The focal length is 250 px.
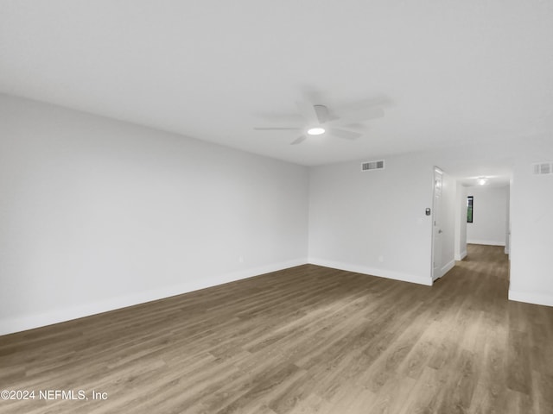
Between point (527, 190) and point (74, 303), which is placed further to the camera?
point (527, 190)

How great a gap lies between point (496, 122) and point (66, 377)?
18.4ft

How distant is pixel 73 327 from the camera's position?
9.77 ft

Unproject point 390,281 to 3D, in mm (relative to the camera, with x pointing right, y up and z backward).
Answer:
(2344, -1530, -5105)

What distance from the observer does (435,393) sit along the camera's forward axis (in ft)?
6.41

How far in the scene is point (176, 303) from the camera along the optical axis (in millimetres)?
3814

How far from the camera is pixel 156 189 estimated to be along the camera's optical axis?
3.94 metres

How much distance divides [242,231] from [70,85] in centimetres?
346

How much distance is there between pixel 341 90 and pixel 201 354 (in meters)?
3.02

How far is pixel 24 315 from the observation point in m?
2.88

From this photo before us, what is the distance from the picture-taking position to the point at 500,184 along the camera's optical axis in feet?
28.6

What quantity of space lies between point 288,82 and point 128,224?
297cm

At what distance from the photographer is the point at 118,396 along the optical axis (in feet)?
6.18

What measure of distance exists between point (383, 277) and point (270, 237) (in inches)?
103

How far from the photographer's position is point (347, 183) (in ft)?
20.0

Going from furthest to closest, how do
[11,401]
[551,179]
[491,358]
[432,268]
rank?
1. [432,268]
2. [551,179]
3. [491,358]
4. [11,401]

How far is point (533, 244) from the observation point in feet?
12.8

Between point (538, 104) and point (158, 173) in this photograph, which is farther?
point (158, 173)

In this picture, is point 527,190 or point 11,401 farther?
point 527,190

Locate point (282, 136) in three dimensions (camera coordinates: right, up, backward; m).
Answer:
(0.09, 1.18, -4.16)

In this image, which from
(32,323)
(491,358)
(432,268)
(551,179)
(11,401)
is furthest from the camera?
(432,268)

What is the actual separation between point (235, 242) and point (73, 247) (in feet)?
8.48

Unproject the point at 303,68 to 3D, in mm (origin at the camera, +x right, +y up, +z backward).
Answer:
(240, 1221, -2195)
